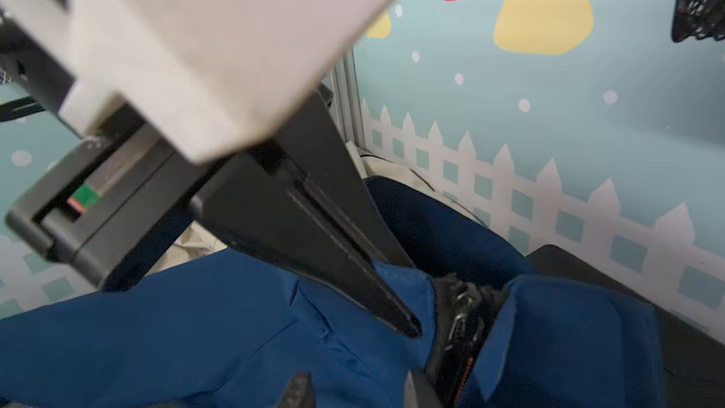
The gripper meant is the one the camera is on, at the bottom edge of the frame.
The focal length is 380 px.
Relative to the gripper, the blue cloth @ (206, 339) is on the left.
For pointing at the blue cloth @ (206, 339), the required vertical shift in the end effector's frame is down.
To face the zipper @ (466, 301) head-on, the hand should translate 3.0 centimeters to the right and 1.1 centimeters up.
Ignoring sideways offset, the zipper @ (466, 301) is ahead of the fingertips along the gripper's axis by 2.2 centimeters.
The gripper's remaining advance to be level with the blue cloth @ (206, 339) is 19.9 centimeters.
